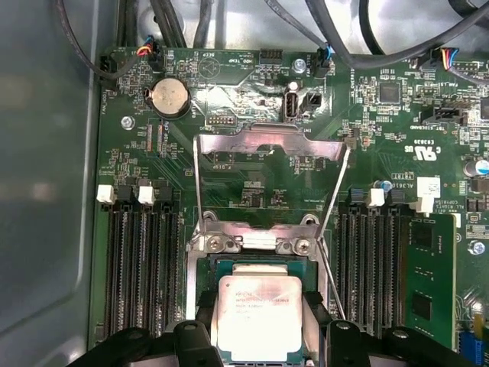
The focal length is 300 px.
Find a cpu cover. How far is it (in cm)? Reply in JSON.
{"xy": [267, 144], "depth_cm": 16.5}
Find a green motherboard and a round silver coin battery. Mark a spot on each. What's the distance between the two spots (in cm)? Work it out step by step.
Green motherboard: pixel (251, 190), depth ≈ 16.6 cm
Round silver coin battery: pixel (167, 99), depth ≈ 16.3 cm
Difference across the image ≈ 6.7 cm
Depth difference = 16.6 - 16.3 = 0.3 cm
Distance = sqrt(difference across the image^2 + depth difference^2) = sqrt(6.7^2 + 0.3^2) = 6.7 cm
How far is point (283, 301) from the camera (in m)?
0.15
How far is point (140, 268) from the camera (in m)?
0.16
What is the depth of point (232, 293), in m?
0.16
